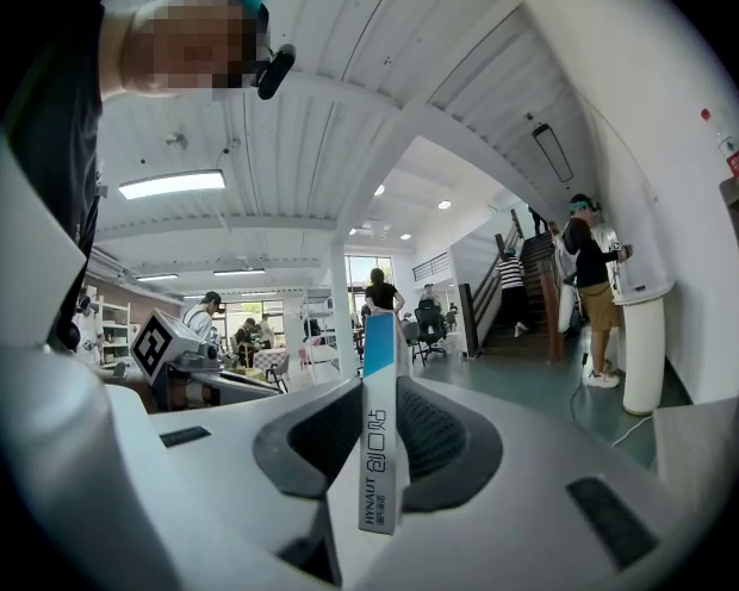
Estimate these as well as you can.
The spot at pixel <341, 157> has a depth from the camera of 171.4cm.
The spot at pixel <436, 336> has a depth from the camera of 346.5cm.
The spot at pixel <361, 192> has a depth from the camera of 197.0cm.
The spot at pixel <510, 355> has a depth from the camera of 238.0cm.
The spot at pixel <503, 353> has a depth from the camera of 250.8cm.
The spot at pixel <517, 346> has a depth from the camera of 234.9cm.
